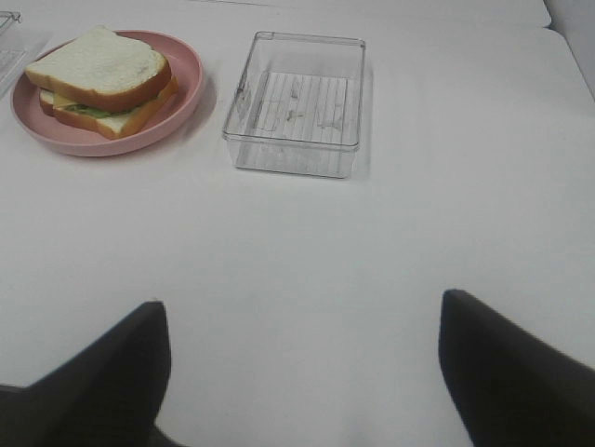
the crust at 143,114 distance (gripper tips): 433 millimetres
